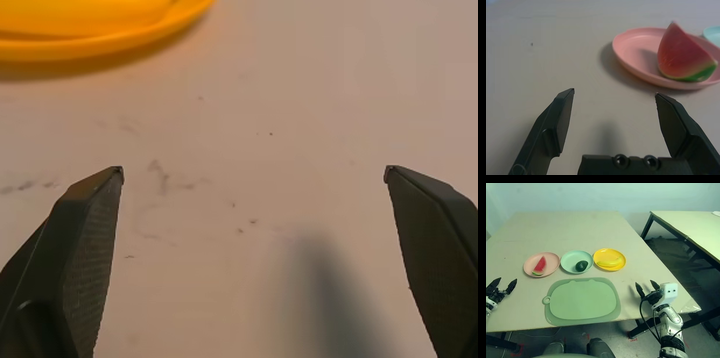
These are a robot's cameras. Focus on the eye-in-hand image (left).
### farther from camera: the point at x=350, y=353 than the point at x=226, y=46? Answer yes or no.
no

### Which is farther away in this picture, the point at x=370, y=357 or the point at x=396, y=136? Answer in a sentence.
Of the point at x=370, y=357 and the point at x=396, y=136, the more remote from the camera is the point at x=396, y=136.

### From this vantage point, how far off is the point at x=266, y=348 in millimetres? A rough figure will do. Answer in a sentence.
The camera is separated from the point at x=266, y=348 by 131 millimetres.

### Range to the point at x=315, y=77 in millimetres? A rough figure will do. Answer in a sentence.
The z-distance from the camera to the point at x=315, y=77 is 244 millimetres.

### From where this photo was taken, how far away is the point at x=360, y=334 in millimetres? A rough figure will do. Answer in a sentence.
The depth of the point at x=360, y=334 is 140 millimetres.

